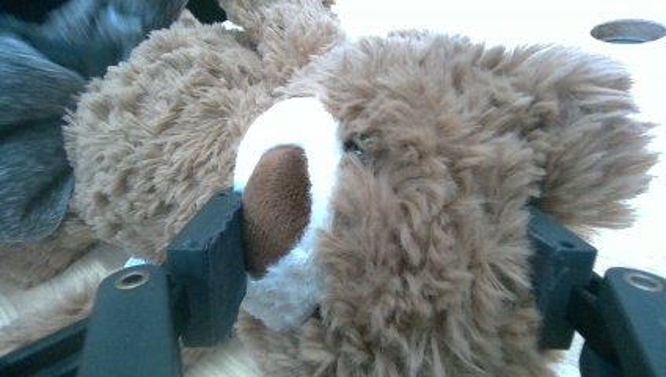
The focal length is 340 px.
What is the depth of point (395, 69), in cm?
8.3
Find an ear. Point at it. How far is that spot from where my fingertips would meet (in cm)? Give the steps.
Where the fingertips would meet: at (359, 208), depth ≈ 11.2 cm
Ear: at (583, 132), depth ≈ 7.7 cm
Ahead = object depth - fingertip depth = 7.7 - 11.2 = -3.5 cm
Right of the fingertips ≈ 4.8 cm
Down from the fingertips ≈ -1.9 cm
Total distance = √(ahead² + right² + down²) = √((-3.5)² + 4.8² + (-1.9)²) = 6.2 cm
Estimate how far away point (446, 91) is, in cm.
8.0
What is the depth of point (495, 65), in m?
0.08
